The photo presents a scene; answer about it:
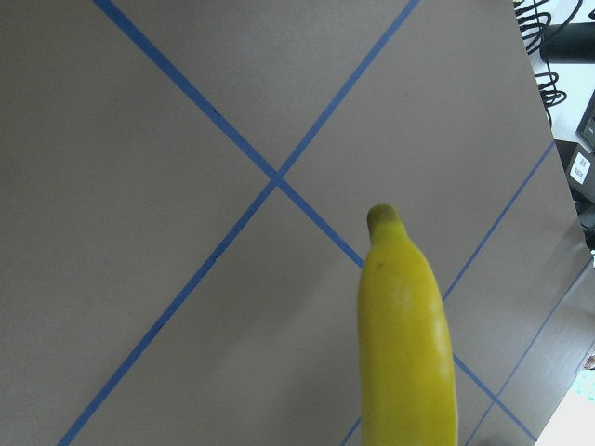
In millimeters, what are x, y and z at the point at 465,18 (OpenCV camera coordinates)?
(208, -256, 534)

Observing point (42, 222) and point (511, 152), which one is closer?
point (42, 222)

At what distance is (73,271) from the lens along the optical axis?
0.366m

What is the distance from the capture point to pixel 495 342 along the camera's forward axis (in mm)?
855

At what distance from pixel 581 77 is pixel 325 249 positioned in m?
0.803

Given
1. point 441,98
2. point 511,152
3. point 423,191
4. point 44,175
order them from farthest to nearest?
1. point 511,152
2. point 423,191
3. point 441,98
4. point 44,175

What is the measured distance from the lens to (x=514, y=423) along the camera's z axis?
1046 millimetres

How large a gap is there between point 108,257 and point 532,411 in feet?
3.721

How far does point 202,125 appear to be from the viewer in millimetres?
390

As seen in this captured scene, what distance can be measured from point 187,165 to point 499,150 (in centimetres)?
49.3

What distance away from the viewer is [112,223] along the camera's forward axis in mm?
372

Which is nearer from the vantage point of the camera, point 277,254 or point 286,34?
point 286,34

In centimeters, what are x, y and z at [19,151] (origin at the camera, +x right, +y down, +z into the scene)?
(-20.6, -5.4, 31.8)

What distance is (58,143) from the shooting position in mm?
331

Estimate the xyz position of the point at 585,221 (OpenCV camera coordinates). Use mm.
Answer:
(714, -8, 1067)

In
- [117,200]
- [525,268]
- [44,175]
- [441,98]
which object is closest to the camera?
[44,175]

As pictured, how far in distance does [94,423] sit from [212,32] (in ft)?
1.254

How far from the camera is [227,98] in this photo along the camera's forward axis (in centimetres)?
39.5

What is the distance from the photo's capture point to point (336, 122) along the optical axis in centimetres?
47.2

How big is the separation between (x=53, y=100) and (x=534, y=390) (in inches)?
45.90

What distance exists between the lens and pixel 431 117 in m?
0.555

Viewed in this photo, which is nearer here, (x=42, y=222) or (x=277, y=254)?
(x=42, y=222)

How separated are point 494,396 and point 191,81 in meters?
0.904
